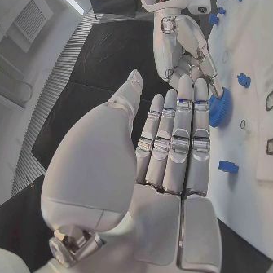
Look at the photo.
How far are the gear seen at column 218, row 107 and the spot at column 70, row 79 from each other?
1.310 m

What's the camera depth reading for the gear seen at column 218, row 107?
Its depth is about 0.174 m.

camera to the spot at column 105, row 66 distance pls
Maybe 0.925 m.

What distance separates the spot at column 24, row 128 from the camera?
I'd estimate 1.167 m.

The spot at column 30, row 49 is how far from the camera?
Close to 1.310 m.

